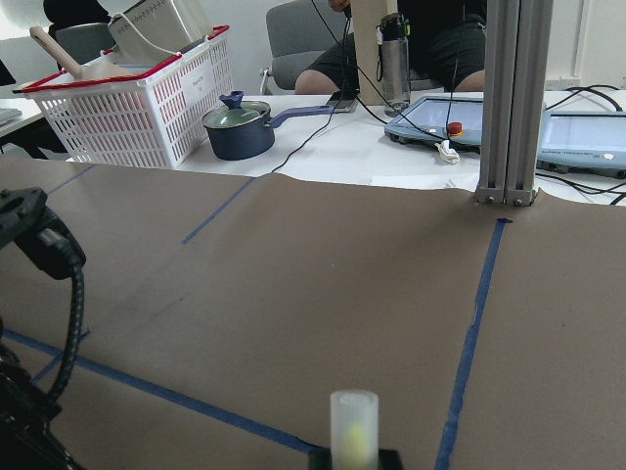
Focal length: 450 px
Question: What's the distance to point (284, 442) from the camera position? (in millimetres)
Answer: The camera is 365 mm from point (284, 442).

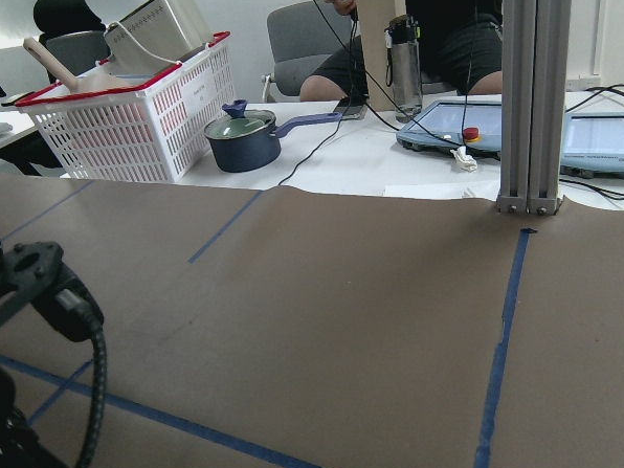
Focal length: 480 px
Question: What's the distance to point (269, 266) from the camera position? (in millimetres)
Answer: The camera is 609 mm from point (269, 266).

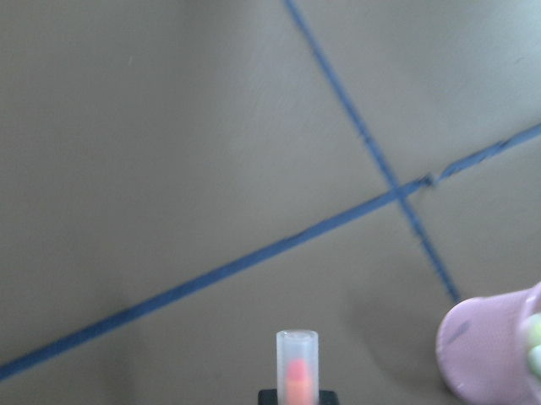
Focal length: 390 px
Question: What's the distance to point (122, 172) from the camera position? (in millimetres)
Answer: The camera is 331 mm from point (122, 172).

